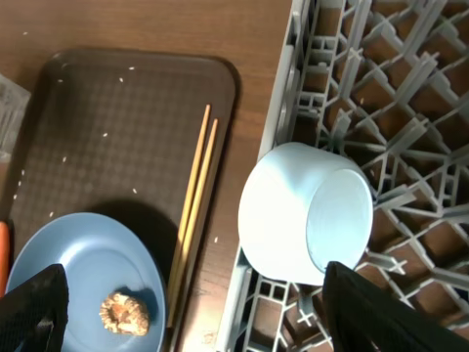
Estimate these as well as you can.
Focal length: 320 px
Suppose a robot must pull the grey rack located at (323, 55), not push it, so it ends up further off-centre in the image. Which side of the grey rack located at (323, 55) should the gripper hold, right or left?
Right.

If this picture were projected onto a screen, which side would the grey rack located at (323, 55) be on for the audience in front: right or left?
Right.

